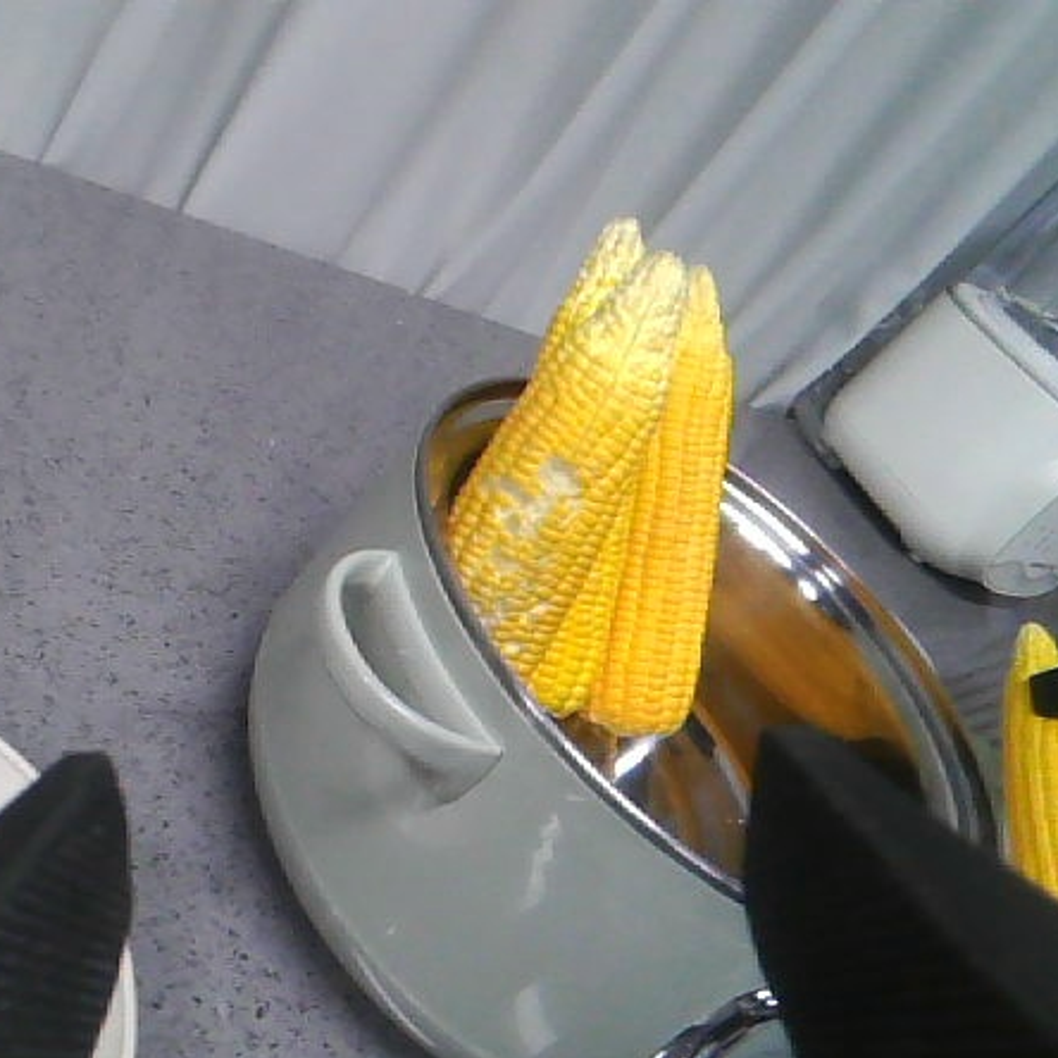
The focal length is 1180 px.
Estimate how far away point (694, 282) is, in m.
0.455
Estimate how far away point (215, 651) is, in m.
0.460
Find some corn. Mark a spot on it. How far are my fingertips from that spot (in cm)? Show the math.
Where the fingertips would meet: at (439, 815), depth ≈ 12.0 cm
Corn: at (644, 685), depth ≈ 43.6 cm
Forward = object depth − fingertip depth = 43.6 − 12.0 = 31.6 cm
Right of the fingertips ≈ 7.6 cm
Down from the fingertips ≈ 3.1 cm
Straight-line distance = √(forward² + right² + down²) = √(31.6² + 7.6² + 3.1²) = 32.6 cm
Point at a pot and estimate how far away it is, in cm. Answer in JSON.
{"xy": [523, 880], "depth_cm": 32.0}
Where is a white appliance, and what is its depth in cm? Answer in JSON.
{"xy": [1021, 422], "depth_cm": 87.2}
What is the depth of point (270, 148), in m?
0.689
